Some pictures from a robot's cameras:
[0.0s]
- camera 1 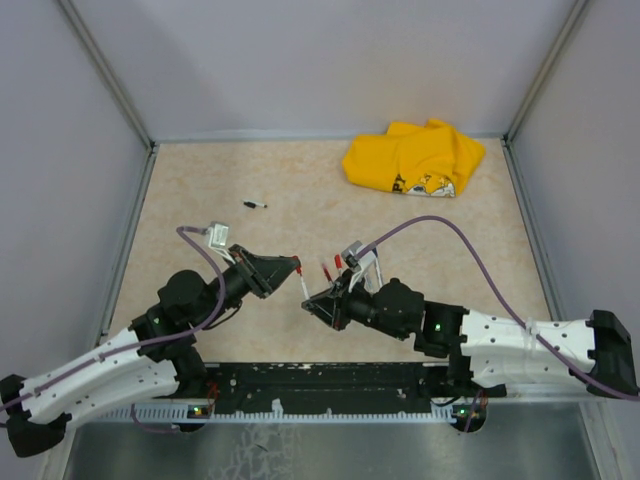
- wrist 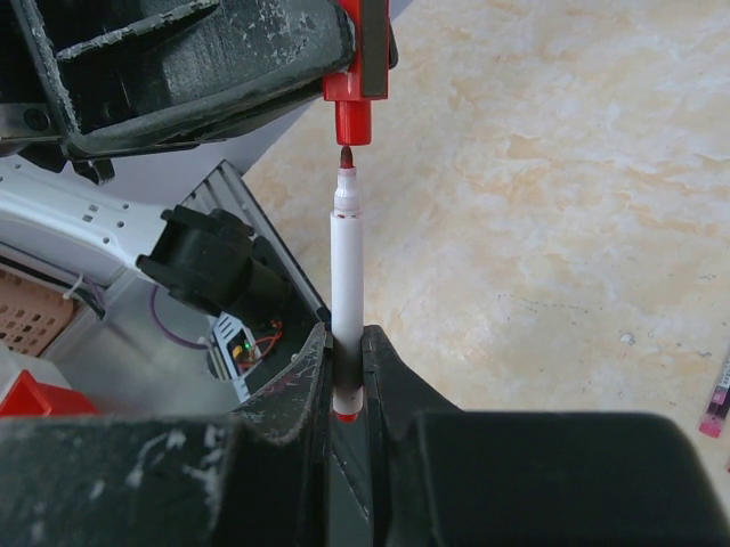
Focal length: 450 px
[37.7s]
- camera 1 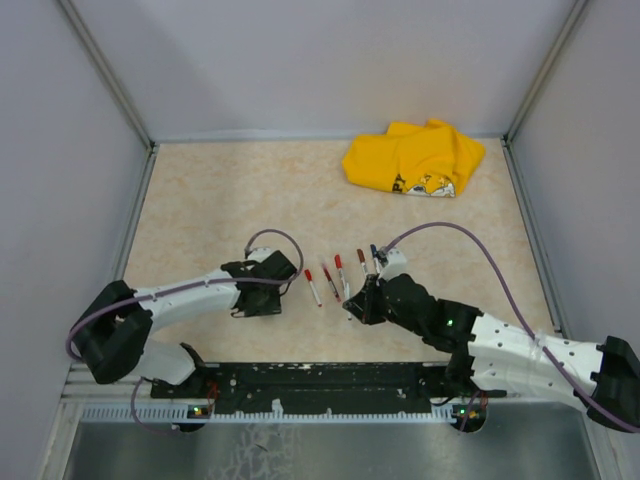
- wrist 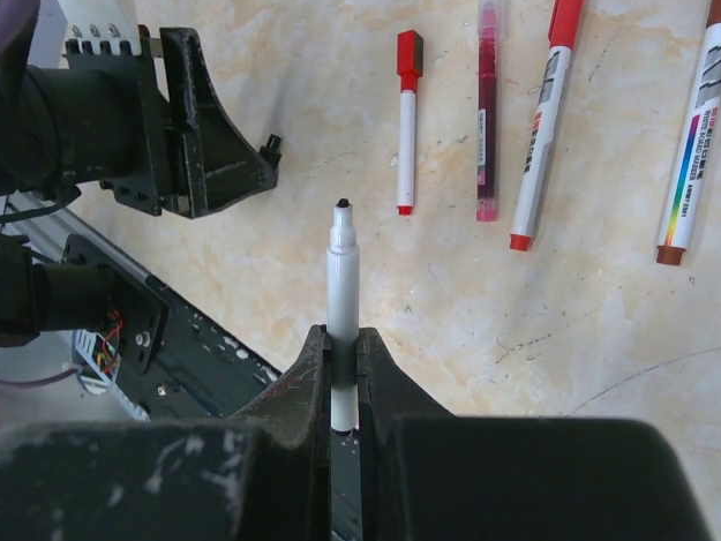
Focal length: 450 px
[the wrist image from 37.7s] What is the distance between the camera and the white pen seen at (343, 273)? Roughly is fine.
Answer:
It's 12cm away.
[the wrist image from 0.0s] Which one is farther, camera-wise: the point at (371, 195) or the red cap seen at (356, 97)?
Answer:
Looks like the point at (371, 195).
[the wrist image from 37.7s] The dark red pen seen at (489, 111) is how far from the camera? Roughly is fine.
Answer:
Somewhere near 24cm.
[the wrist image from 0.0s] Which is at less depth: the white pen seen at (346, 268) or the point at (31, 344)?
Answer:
Closer: the white pen seen at (346, 268)
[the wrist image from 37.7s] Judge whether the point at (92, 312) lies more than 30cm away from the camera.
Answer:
yes
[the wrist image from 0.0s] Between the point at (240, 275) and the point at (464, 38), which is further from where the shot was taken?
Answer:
The point at (464, 38) sits farther back.
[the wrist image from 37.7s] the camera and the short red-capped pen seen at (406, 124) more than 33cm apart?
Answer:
no
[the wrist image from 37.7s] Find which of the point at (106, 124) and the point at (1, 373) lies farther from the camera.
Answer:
My answer is the point at (1, 373).
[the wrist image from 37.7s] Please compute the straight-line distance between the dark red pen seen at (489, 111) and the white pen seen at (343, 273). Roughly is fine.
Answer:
They're about 16cm apart.
